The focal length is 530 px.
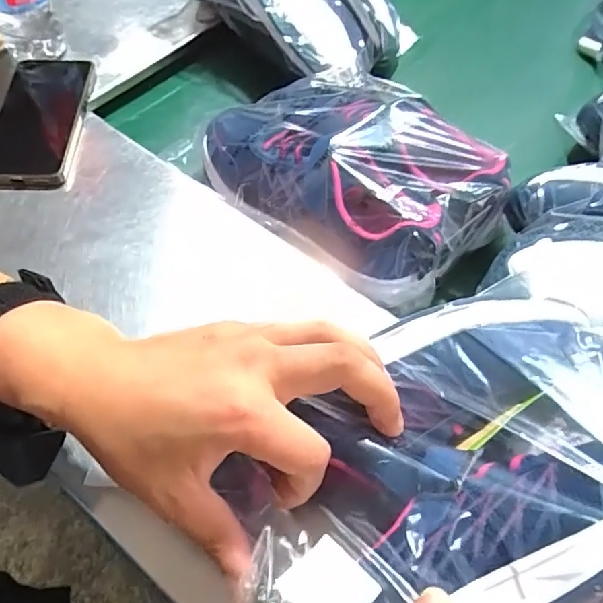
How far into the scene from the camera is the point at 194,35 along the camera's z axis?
1.988 ft

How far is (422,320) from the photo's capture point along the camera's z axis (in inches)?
11.84

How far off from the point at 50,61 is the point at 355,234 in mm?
387

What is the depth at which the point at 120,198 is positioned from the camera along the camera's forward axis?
0.465 meters

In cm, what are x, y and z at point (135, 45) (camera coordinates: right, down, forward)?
(-18.5, -28.5, 58.8)

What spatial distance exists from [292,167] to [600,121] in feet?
1.017

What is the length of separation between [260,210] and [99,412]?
0.260 m

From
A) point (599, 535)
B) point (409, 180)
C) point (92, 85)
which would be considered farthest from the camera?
point (92, 85)

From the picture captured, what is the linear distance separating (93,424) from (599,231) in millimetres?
356

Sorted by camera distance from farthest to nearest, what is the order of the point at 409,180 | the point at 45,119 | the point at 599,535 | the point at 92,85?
the point at 45,119 → the point at 92,85 → the point at 409,180 → the point at 599,535

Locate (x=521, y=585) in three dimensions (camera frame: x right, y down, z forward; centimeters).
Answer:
(9.3, 11.9, 22.2)

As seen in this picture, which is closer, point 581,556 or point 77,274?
point 581,556

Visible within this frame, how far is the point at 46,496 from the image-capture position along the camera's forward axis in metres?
0.998

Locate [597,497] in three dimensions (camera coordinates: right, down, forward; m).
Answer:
(0.123, 0.082, 0.220)

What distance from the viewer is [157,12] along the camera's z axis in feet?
2.028

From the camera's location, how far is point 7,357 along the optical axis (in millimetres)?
245

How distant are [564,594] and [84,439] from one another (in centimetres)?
21.6

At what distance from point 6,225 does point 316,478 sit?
1.149ft

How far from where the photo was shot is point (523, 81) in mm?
650

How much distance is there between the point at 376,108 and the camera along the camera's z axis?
0.443 meters

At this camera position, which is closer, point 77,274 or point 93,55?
point 77,274

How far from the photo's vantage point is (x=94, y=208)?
457 millimetres

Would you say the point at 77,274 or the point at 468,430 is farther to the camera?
the point at 77,274
